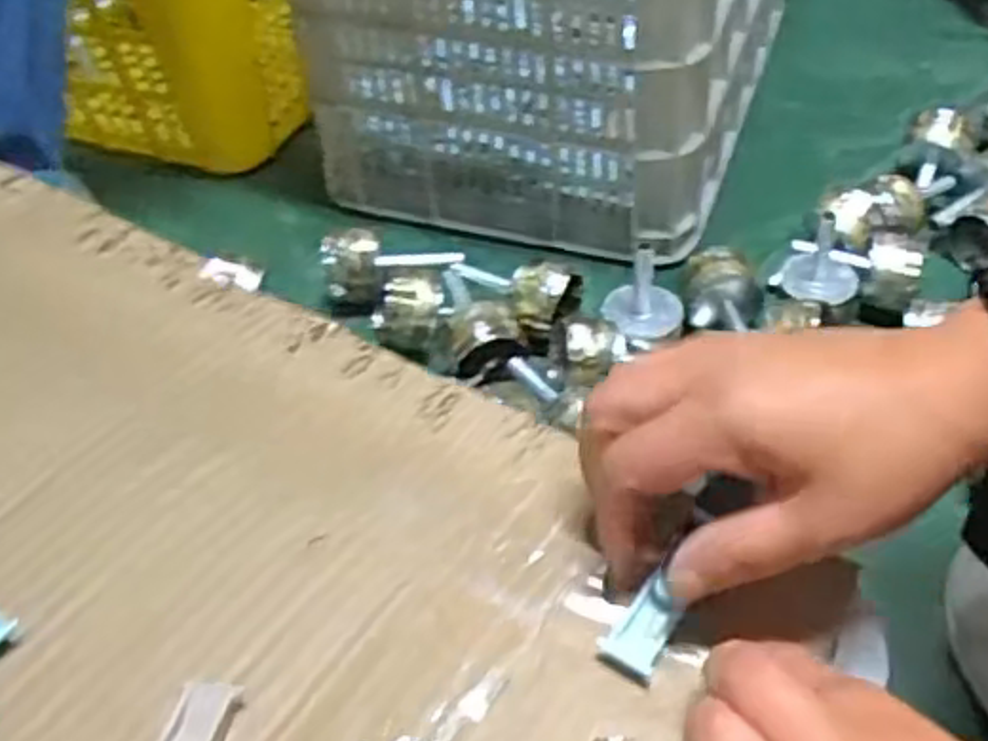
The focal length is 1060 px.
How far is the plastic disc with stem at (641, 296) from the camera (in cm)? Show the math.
Edges: (634, 254), (681, 332)
Real span ≈ 7.0 cm
Span in the image = √((681 - 634)² + (332 - 254)²) = 91 px
Depth = focal length · real span / span in the image = 1060 · 7.0 / 91 = 81.5 cm
